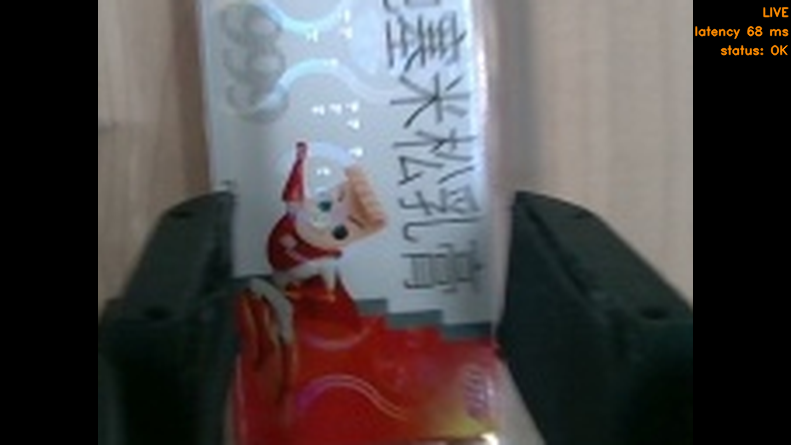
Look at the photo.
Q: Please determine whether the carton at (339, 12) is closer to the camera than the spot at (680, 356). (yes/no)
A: No
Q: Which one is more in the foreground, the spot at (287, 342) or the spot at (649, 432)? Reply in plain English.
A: The spot at (649, 432), I think.
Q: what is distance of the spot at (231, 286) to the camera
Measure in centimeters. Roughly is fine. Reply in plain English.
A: About 9 cm from the camera.
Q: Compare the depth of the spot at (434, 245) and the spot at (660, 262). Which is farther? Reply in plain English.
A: The spot at (660, 262) is farther.
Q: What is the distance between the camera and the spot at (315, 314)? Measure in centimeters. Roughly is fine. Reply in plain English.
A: 11 cm from the camera.
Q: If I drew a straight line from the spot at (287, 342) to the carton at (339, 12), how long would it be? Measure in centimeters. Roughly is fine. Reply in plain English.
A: Around 5 cm.
